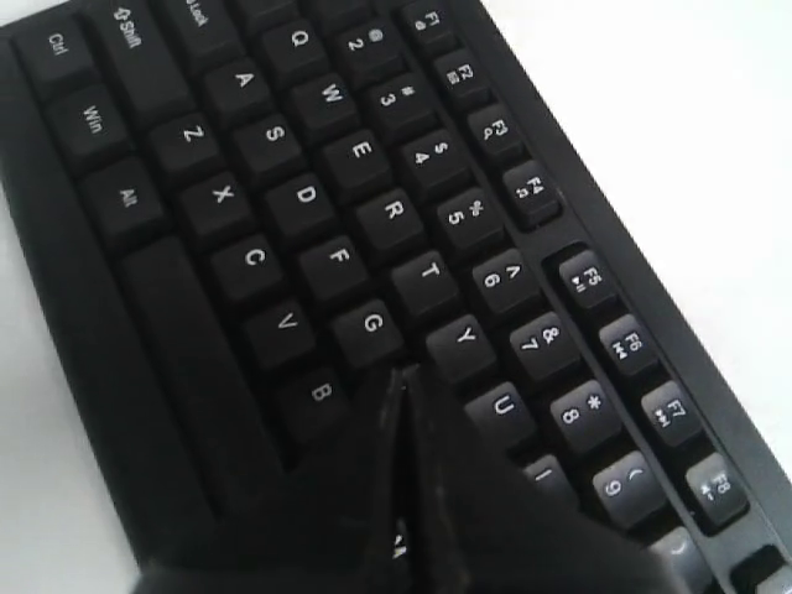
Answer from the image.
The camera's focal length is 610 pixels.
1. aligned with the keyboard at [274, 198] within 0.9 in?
no
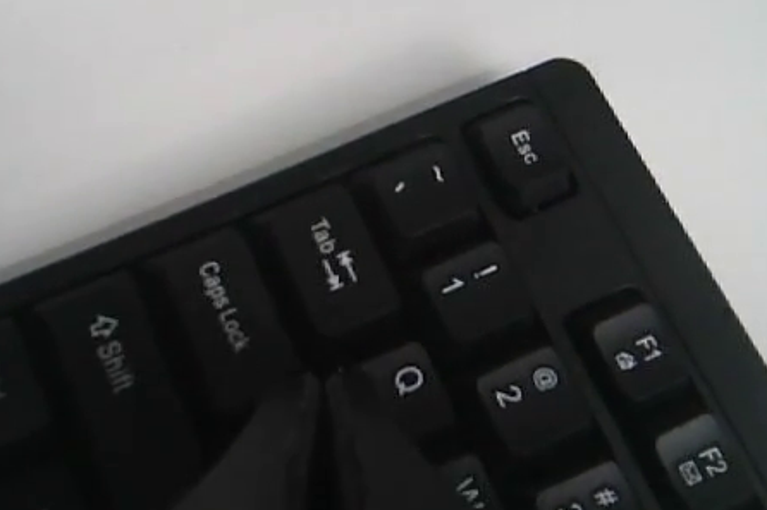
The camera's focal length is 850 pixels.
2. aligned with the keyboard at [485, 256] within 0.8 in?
no
